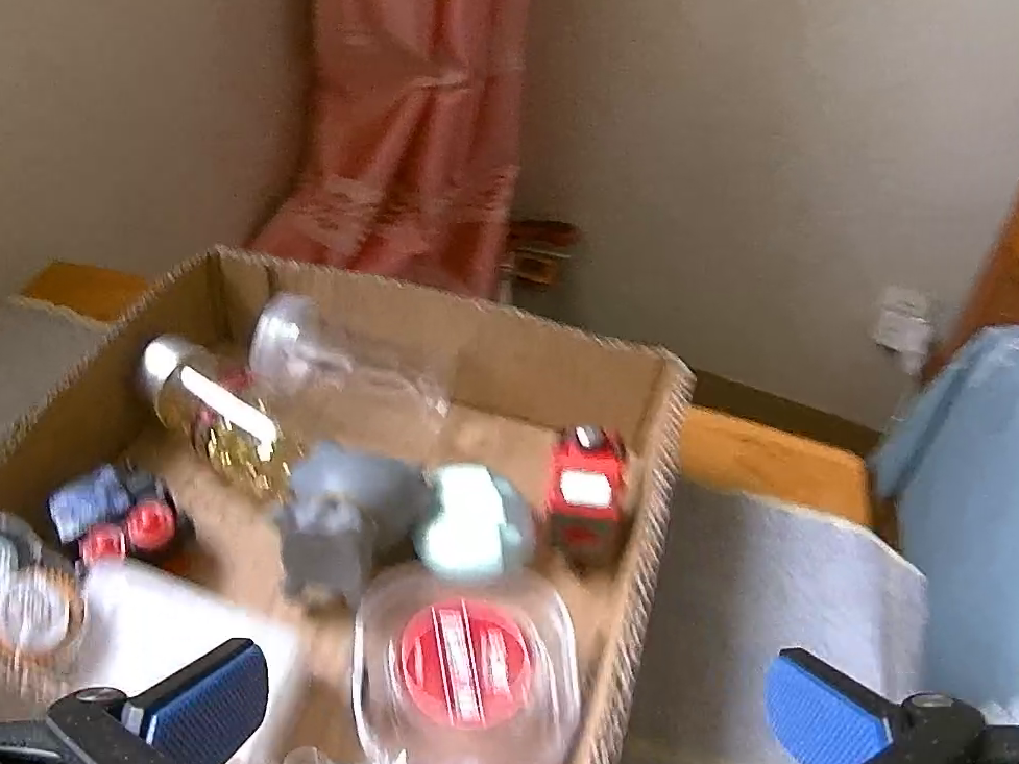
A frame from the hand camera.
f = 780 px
Operator: Poking the grey soft toy so it drifts away from the red toy car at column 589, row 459: left or right side, as the camera sees it?
Robot: right
Operator: A bar sliding in from the left side of the image would reach which one last, the grey soft toy or the red toy car?
Robot: the red toy car
